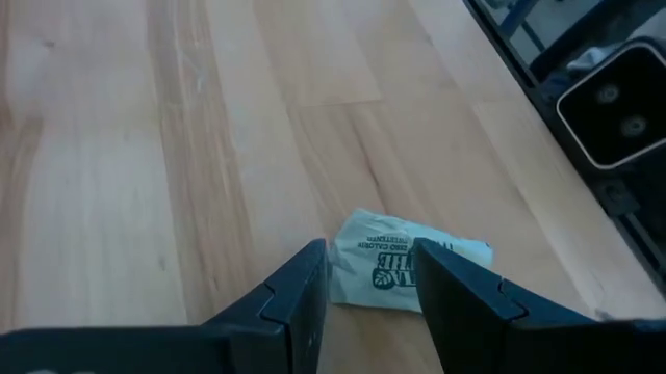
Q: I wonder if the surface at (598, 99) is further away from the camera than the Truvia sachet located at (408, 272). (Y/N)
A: Y
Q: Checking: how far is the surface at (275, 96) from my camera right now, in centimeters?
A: 11.4
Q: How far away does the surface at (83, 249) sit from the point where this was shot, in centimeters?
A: 7.9
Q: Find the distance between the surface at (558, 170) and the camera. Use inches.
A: 5.4
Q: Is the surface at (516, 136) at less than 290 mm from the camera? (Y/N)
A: Y
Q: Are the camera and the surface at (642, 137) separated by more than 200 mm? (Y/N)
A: N
